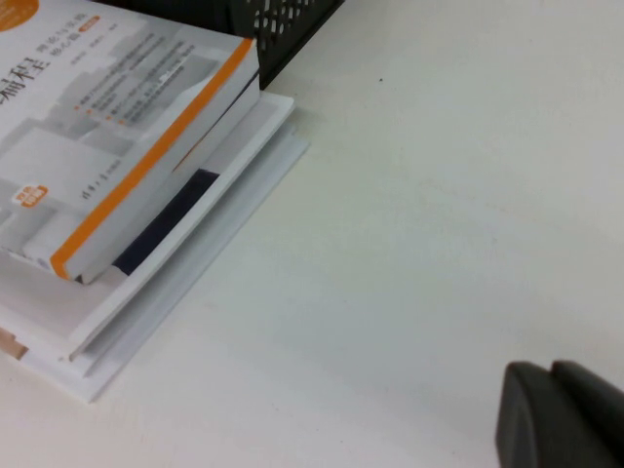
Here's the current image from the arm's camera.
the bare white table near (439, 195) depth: 36 centimeters
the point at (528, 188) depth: 36 centimeters
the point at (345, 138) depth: 39 centimeters
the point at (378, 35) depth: 47 centimeters
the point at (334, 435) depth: 27 centimeters
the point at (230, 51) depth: 36 centimeters
